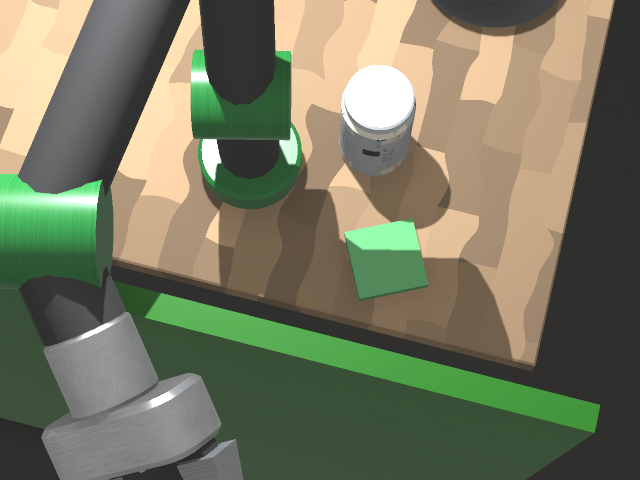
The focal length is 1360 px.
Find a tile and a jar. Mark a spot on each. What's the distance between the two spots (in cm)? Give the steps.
Tile: pixel (386, 259), depth ≈ 130.5 cm
Jar: pixel (376, 120), depth ≈ 121.8 cm
Gap across the image ≈ 12.7 cm
Depth gap = 130.5 - 121.8 = 8.7 cm
Straight-line distance = √(gap across the image² + depth gap²) = √(12.7² + 8.7²) = 15.4 cm
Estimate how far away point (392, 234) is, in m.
1.312
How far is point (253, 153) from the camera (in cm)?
123.4
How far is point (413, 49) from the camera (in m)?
1.376
